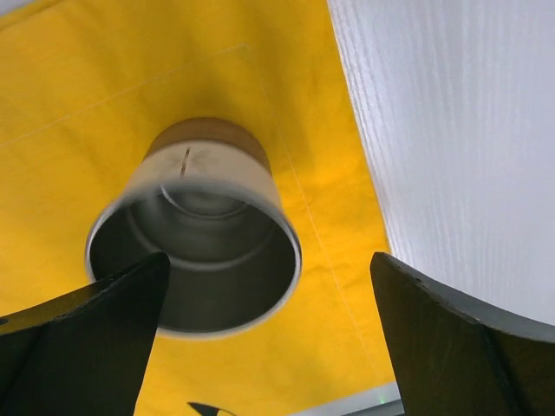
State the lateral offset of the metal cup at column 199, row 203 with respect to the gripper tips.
Left 4.2 cm

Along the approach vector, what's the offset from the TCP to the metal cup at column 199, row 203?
5.4 cm

